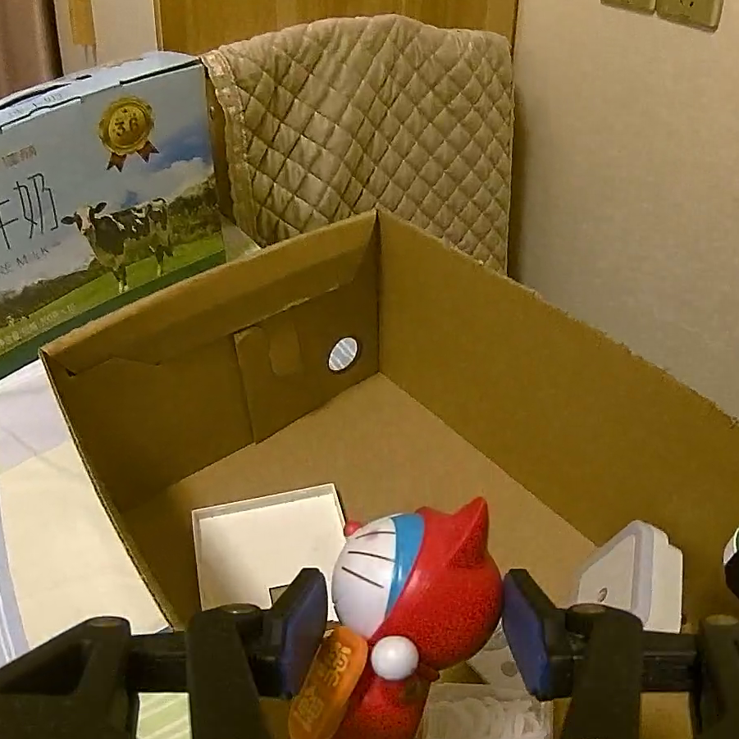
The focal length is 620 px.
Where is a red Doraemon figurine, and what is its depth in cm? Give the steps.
Position in the image: (414, 581)
Endpoints: (333, 603), (481, 647)
Apparent span = sqrt((481 - 333)^2 + (647 - 603)^2) = 154 px
True span ≈ 3.6 cm
Depth = focal length * true span / apparent span = 620 * 3.6 / 154 = 14.5 cm
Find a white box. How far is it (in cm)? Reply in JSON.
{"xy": [250, 548], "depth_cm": 32.8}
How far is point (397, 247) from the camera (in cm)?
35.3
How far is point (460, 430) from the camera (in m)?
0.40
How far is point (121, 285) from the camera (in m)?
0.47
